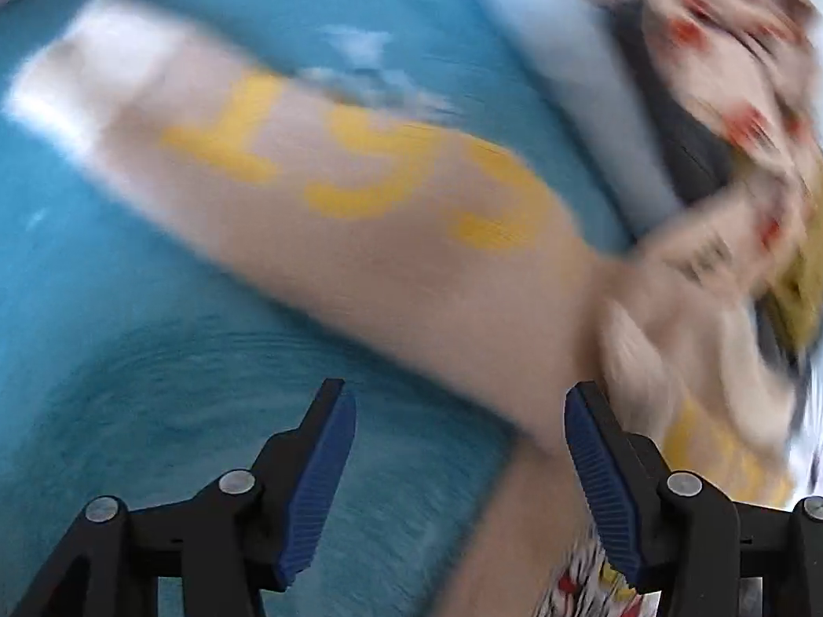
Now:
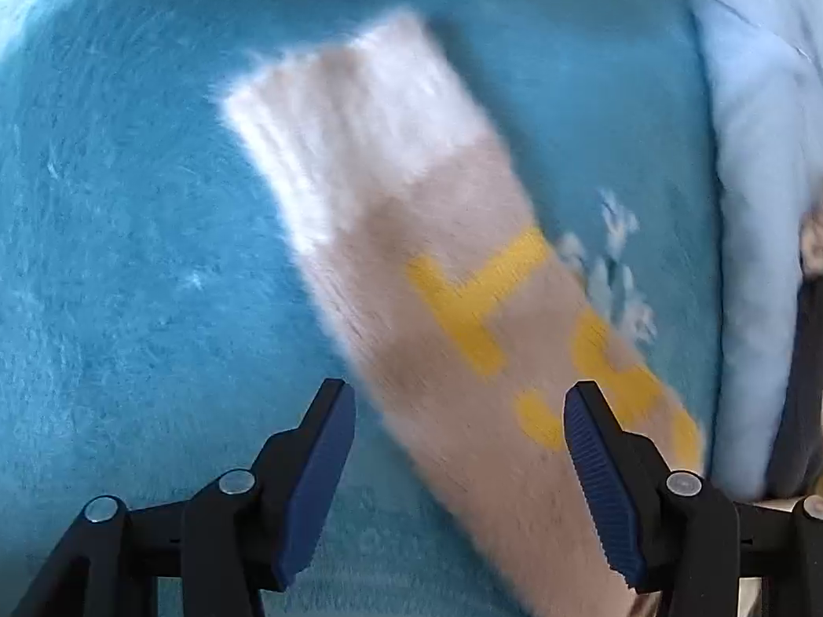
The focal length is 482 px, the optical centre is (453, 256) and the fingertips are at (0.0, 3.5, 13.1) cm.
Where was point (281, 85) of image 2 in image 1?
[34, 79]
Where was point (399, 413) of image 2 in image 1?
[208, 237]
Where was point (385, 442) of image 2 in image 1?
[207, 268]
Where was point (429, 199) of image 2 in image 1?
[159, 90]
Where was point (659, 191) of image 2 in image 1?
[400, 7]
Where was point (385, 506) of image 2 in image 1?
[235, 327]
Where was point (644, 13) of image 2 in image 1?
out of view
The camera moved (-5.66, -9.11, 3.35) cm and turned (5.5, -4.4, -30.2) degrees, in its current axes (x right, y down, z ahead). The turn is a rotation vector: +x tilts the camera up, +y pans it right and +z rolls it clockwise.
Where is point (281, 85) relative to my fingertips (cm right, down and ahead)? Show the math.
Same point in image 1: (34, 79)
Lens distortion: too large to triangulate
Depth ≈ 14.2 cm
Right of the camera ≈ -5.6 cm
Down from the camera ≈ -5.6 cm
Offset = (right, down, depth) − fingertips = (-5.6, -5.6, 14.2) − (0.0, 3.5, 13.1) = (-5.6, -9.1, 1.1) cm
Would closing now pinch that exact spot? no
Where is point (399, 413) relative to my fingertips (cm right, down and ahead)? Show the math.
Same point in image 1: (208, 237)
Lens distortion: too large to triangulate
Depth ≈ 15.5 cm
Right of the camera ≈ -1.8 cm
Down from the camera ≈ 5.2 cm
Offset = (right, down, depth) − fingertips = (-1.8, 5.2, 15.5) − (0.0, 3.5, 13.1) = (-1.8, 1.7, 2.4) cm
Would closing now pinch that exact spot? no
